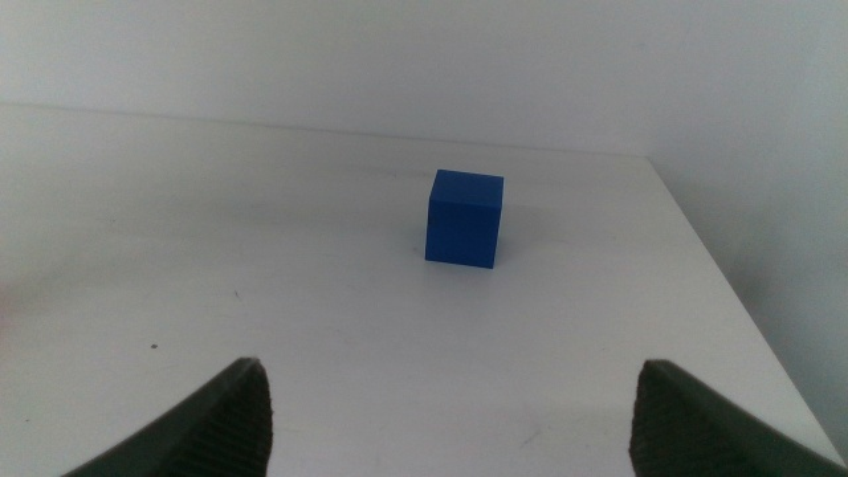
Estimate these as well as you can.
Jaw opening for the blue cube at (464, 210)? 1.9 inches
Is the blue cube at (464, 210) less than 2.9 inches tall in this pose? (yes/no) Yes
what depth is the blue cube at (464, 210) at 16.5 inches
